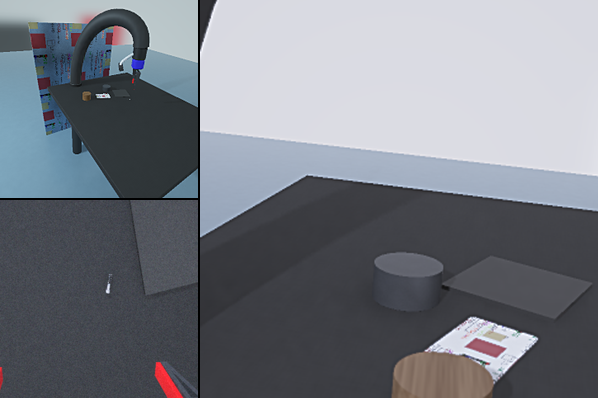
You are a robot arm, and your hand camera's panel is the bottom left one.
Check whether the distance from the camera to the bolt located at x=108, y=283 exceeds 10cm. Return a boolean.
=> True
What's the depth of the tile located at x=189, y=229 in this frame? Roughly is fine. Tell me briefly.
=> Around 22cm.
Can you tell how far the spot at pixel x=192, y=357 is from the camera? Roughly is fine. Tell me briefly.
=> 29cm.
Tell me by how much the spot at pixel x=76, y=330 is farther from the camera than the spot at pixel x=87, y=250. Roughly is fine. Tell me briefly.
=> Around 3cm, I think.
